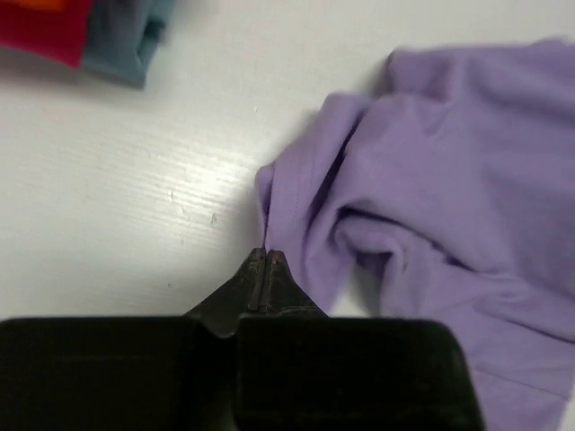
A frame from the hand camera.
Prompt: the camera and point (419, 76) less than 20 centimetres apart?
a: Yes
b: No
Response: b

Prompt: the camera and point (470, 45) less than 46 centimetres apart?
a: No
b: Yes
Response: b

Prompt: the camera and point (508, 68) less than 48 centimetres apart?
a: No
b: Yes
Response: b

